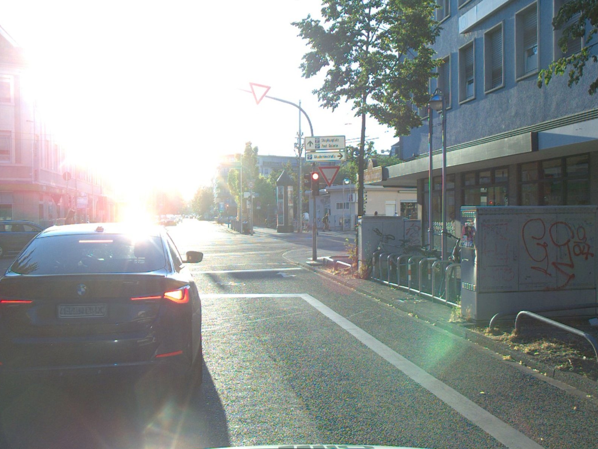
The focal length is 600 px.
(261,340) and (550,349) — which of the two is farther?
(261,340)

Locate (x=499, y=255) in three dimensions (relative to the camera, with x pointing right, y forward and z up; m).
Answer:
(2.95, 8.90, -0.43)

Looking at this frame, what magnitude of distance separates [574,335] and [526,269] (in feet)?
6.40

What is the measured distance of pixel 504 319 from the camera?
8.90 m

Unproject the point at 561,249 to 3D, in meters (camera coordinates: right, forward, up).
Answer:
(3.93, 9.08, -0.36)

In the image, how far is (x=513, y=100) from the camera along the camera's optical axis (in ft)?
56.2

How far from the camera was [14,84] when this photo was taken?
39781 mm

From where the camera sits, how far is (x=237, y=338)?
25.7ft

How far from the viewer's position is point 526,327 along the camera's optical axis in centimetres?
828

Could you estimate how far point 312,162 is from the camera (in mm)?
22148

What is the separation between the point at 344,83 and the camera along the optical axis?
1576cm

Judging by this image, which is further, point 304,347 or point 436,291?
point 436,291

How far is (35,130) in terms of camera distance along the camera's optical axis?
41372mm

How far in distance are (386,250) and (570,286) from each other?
5865 mm

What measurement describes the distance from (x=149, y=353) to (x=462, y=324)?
537 cm

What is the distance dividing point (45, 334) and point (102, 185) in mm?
71601

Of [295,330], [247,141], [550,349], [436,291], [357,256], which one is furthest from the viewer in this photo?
[247,141]

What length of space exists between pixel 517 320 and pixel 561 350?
214 centimetres

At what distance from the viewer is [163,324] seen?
4597 millimetres

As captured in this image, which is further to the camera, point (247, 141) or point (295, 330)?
point (247, 141)

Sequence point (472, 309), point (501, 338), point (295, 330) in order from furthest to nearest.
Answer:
point (472, 309), point (295, 330), point (501, 338)

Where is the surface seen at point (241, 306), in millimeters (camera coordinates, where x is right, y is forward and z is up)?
(-1013, 10602, -1376)

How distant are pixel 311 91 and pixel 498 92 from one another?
18.9 feet
